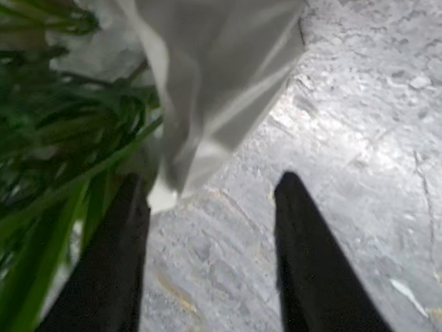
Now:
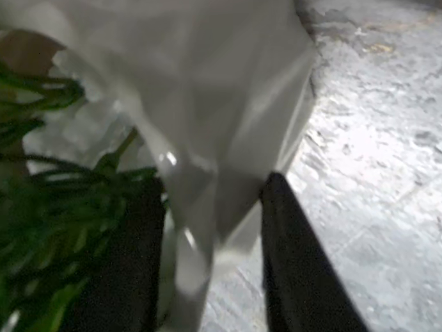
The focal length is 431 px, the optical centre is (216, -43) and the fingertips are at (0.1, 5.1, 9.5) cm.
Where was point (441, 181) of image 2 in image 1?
[416, 116]
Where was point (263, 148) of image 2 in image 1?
[240, 62]
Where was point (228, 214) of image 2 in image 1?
[205, 104]
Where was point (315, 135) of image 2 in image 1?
[305, 79]
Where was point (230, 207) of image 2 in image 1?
[212, 100]
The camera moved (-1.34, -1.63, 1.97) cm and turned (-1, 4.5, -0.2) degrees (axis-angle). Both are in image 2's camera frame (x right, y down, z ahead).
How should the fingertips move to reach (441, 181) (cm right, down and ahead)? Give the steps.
Match in image 1: (416, 116)
Lens distortion: small
Without the rotation = (416, 116) rotated by (1, -4.5, 0.2) degrees = (375, 103)
Shift in y = 103 - 181 = -78 px
Pixels from centre = 103 - (-43) = 146 px
Depth = (focal length * move down - pixels from centre * move ahead) / shift = (431 * (-1.63) - 146 * 1.97) / (-78) = (-702.53 - 287.62) / (-78) = -990.15 / (-78) = 12.7 cm
Right of the camera ≈ 6.7 cm
Down from the camera ≈ 6.1 cm
From the fingertips = (right, down, depth) - fingertips = (6.7, 6.1, 12.7) - (0.1, 5.1, 9.5) = (6.6, 1.0, 3.2) cm
If I closed now, would that point be between the fingertips? no
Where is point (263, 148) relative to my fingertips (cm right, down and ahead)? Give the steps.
Match in image 1: (240, 62)
Lens distortion: small
Without the rotation = (240, 62) rotated by (1, -4.5, 0.2) degrees = (206, 54)
Shift in y = 54 - 148 = -94 px
Pixels from centre = 54 - (-43) = 97 px
Depth = (focal length * move down - pixels from centre * move ahead) / shift = (431 * (-1.63) - 97 * 1.97) / (-94) = (-702.53 - 191.09) / (-94) = -893.62 / (-94) = 9.5 cm
Right of the camera ≈ 1.0 cm
Down from the camera ≈ 3.9 cm
From the fingertips = (right, down, depth) - fingertips = (1.0, 3.9, 9.5) - (0.1, 5.1, 9.5) = (0.9, -1.2, 0.0) cm
If I closed now, would that point be between the fingertips? maybe
